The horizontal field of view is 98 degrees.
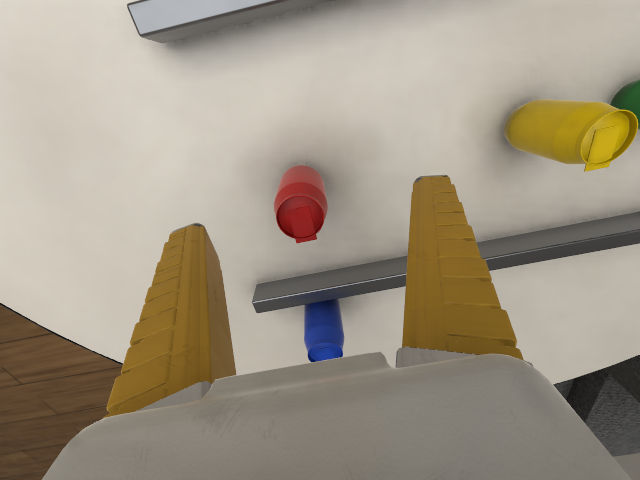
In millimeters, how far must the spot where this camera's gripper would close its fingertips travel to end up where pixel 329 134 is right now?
87

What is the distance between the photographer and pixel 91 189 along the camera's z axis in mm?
229

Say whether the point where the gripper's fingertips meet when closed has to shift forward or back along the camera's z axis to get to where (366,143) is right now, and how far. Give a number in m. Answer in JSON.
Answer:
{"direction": "forward", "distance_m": 0.053}

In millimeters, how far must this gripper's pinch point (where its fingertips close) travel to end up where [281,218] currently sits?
20

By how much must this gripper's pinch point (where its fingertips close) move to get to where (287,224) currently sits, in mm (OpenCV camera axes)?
(-15, 2, 8)

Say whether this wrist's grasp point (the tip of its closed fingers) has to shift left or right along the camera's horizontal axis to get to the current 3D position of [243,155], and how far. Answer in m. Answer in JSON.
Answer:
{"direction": "left", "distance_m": 0.055}

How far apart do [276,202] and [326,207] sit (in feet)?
0.11

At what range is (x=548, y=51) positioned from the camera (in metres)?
0.20

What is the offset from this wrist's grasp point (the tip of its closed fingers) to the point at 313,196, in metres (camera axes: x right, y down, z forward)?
(0.002, -0.015, 0.002)

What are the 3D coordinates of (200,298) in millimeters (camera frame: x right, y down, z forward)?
(-43, 21, 99)

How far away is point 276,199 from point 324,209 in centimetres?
3.2

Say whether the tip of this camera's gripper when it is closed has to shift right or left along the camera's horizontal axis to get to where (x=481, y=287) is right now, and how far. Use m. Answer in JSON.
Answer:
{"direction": "right", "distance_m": 0.048}

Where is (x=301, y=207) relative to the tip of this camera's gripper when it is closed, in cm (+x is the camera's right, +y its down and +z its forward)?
(-0.6, -0.8, 0.2)

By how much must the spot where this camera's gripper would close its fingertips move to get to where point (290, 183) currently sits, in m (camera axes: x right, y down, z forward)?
(-0.013, -0.025, 0.010)

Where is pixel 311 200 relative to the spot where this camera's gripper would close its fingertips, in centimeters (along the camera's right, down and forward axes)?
(0.0, -1.3, 0.1)

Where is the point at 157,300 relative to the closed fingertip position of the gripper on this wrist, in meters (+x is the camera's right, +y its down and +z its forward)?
(-0.052, 0.033, -0.070)

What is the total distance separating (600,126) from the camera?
0.508ft

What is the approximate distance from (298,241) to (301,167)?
62mm

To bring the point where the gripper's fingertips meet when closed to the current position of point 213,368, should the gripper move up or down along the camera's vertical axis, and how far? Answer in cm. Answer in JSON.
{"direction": "down", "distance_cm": 4.6}

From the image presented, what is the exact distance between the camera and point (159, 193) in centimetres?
23.3
